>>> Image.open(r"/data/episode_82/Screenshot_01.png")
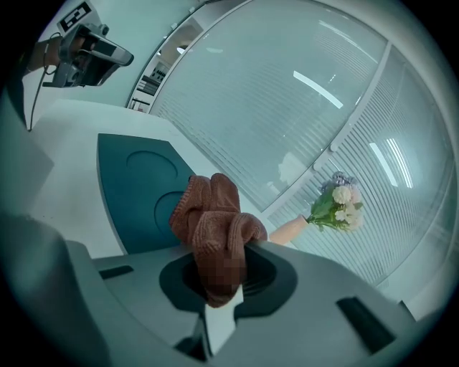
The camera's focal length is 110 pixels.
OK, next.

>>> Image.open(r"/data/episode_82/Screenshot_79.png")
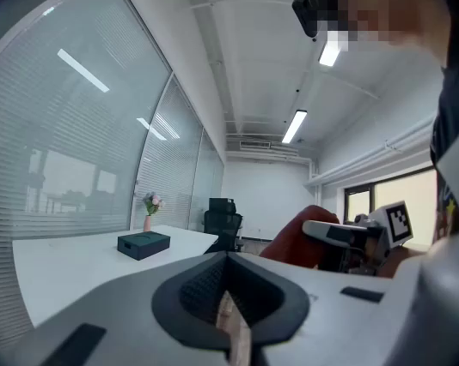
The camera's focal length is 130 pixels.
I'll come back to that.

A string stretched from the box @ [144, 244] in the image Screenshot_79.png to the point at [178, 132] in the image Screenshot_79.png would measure 130.9 cm.
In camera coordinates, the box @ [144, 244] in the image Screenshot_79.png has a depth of 48.5 cm.
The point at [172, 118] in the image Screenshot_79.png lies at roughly 127.0 cm from the camera.
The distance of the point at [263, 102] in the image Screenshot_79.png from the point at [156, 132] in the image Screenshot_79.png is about 270.5 cm.
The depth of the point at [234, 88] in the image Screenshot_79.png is 236.4 cm.
